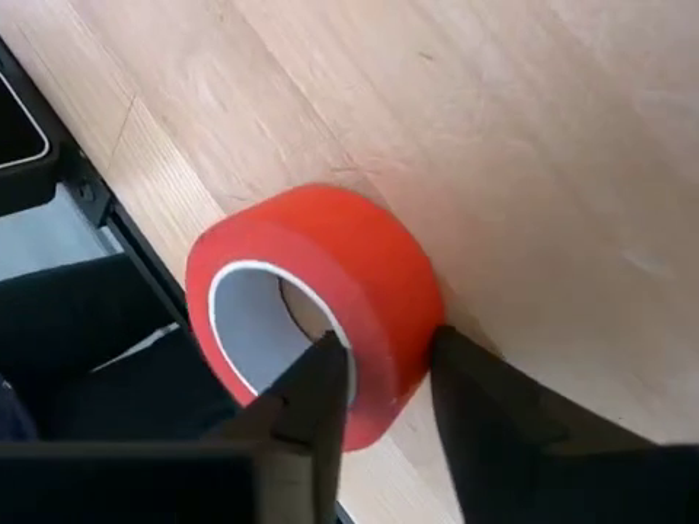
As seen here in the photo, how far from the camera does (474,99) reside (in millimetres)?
80

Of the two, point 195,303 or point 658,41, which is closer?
point 658,41

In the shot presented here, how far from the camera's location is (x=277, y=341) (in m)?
0.136

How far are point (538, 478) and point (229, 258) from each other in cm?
7.7

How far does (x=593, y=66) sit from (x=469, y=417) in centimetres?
5.8

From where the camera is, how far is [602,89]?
69 mm

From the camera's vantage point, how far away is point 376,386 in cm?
10.0

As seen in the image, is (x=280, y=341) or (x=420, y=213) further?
(x=280, y=341)

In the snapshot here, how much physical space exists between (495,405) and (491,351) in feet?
0.093

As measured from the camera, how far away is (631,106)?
6.8 cm

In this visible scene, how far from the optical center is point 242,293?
12.6 cm

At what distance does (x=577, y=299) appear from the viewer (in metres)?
0.082

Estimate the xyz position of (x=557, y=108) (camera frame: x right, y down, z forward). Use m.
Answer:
(0.032, -0.024, 0.074)

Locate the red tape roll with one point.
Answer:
[318,328]

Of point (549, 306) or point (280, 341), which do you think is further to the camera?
point (280, 341)

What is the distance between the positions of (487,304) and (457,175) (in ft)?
0.085

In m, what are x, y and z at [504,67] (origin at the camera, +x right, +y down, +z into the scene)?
(0.025, -0.031, 0.076)

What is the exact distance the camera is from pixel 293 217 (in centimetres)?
10.0
